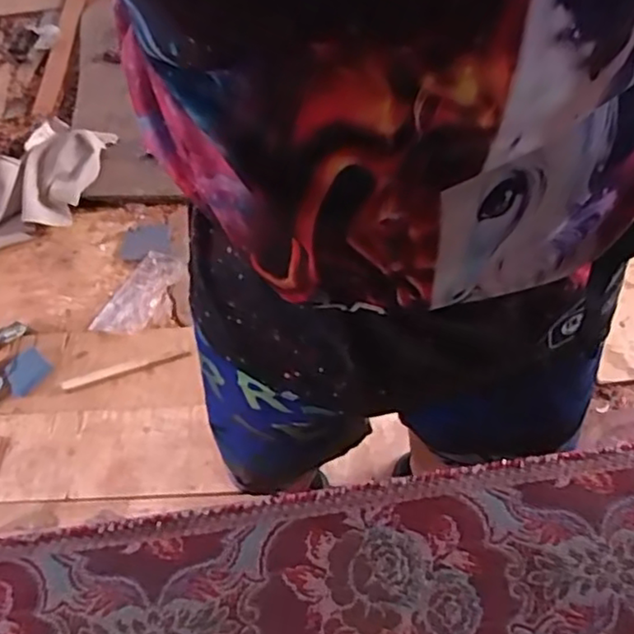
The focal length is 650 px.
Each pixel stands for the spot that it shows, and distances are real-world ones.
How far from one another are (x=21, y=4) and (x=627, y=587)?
2.193 m

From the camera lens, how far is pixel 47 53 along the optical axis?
6.050 ft

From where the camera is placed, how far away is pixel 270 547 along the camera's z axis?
0.340m

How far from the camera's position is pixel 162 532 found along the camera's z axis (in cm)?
34.6

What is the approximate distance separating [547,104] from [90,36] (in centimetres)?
190.3

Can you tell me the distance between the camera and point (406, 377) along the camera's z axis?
479mm

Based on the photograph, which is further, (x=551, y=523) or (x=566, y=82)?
(x=551, y=523)

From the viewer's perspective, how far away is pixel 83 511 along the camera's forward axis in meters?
1.185

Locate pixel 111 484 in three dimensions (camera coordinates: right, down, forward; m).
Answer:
(-0.386, 0.315, 1.215)

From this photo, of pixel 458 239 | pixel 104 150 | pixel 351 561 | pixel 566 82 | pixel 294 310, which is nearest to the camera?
pixel 566 82

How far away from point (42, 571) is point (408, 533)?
193 mm

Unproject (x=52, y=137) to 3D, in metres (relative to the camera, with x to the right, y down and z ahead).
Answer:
(-0.668, -0.452, 1.633)

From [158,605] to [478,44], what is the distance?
29.5 cm

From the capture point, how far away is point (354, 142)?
0.890 feet

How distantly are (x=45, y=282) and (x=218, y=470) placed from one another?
61.0 cm

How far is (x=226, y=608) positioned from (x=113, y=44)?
1826 millimetres

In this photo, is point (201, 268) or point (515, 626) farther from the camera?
point (201, 268)

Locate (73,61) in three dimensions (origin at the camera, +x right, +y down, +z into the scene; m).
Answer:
(-0.681, -0.716, 1.810)

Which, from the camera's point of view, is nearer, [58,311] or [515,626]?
[515,626]

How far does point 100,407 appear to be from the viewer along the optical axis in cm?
129.7

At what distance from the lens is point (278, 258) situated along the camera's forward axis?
0.338 m

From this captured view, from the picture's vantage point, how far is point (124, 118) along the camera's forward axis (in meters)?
1.664

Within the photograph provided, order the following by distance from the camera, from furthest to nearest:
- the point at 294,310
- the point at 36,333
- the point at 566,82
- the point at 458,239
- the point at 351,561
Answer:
the point at 36,333 → the point at 294,310 → the point at 351,561 → the point at 458,239 → the point at 566,82
